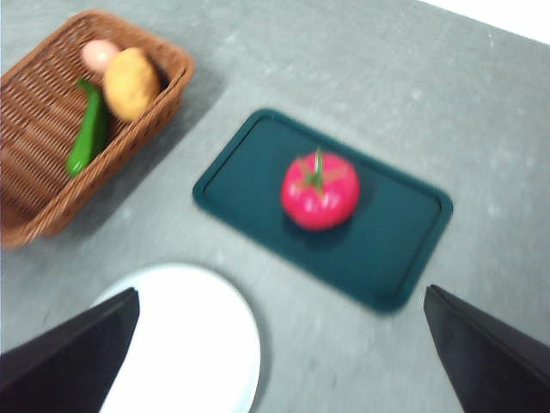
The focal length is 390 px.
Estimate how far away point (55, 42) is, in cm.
47.4
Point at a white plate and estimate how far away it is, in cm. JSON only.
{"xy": [192, 360], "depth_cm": 37.6}
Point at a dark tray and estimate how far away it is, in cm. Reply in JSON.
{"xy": [373, 257], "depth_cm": 41.1}
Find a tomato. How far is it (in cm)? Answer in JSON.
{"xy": [320, 191], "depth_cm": 37.5}
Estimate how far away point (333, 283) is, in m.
0.400
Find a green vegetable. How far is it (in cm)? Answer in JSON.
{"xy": [90, 139], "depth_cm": 44.0}
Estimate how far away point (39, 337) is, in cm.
9.0
